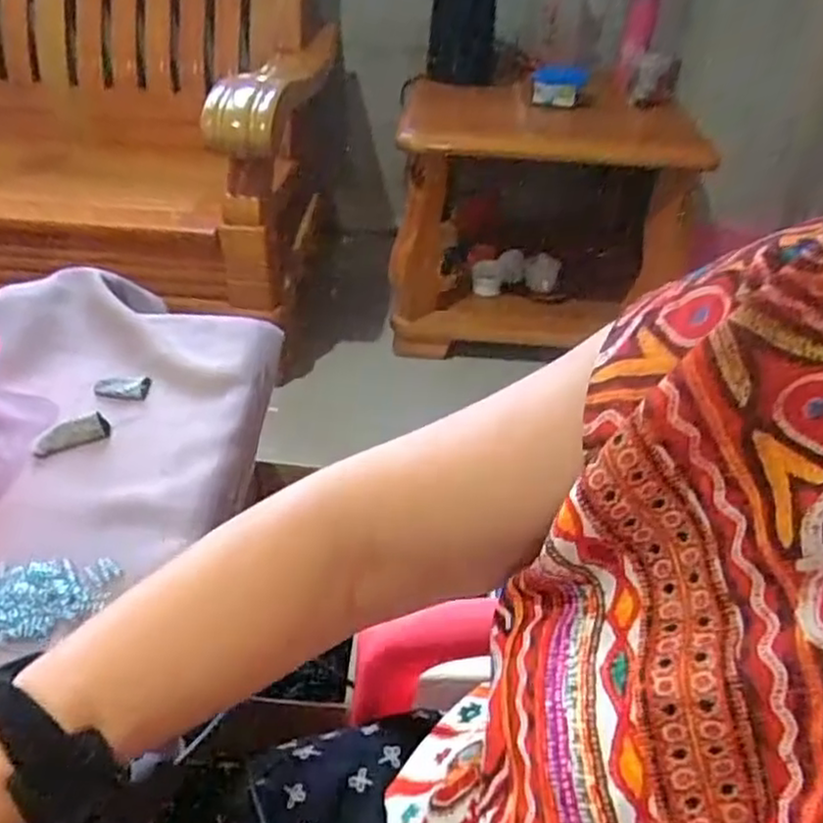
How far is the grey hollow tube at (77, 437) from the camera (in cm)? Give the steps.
Edge pixels: (33, 449), (111, 425)
True span ≈ 6.5 cm
Span in the image = sqrt((111 - 33)^2 + (449 - 425)^2) = 82 px
Focal length ≈ 730 px
Distance = focal length * true span / span in the image = 730 * 6.5 / 82 = 57.9 cm
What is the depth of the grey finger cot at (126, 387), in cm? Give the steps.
Edge pixels: (94, 388), (150, 388)
True span ≈ 5.0 cm
Span in the image = 150 - 94 = 56 px
Distance = focal length * true span / span in the image = 730 * 5.0 / 56 = 65.2 cm
